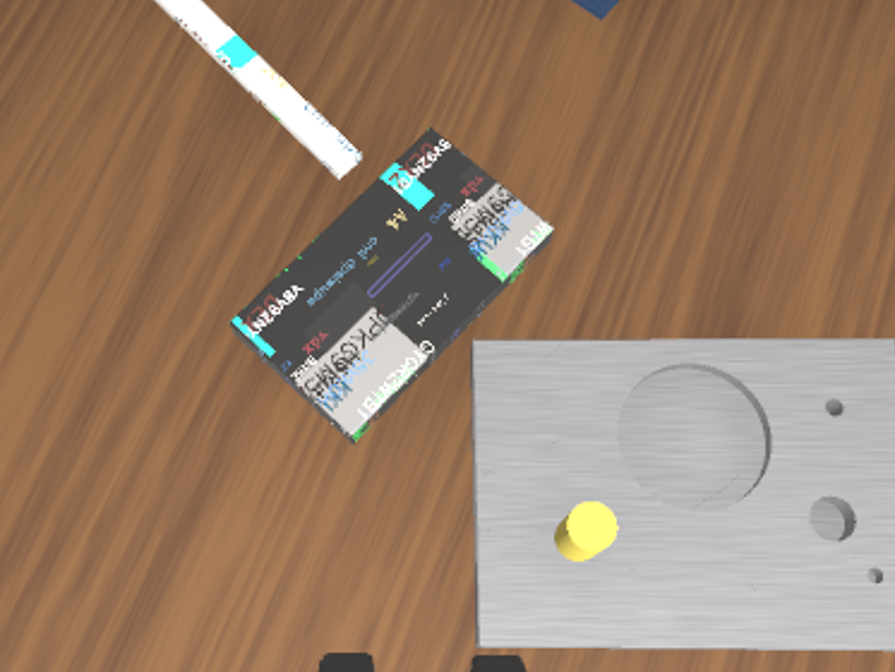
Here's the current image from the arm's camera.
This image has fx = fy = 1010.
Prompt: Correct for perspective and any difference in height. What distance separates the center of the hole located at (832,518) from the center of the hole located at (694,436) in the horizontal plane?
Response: 0.042 m

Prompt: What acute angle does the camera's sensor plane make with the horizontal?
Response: 19°

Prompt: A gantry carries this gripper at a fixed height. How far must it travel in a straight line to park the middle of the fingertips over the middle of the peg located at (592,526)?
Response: 0.062 m

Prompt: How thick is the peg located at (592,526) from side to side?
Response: 0.012 m

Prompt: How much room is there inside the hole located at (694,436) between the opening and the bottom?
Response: 0.005 m

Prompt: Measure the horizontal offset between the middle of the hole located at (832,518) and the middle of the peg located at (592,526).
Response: 0.069 m

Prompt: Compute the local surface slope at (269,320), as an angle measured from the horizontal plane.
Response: 0°

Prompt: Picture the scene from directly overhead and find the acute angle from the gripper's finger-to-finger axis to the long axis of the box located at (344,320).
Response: 47°

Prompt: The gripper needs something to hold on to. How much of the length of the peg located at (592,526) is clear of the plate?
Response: 0.023 m

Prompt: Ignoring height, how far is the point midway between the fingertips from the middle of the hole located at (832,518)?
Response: 0.123 m

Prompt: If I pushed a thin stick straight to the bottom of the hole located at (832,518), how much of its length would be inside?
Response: 0.007 m

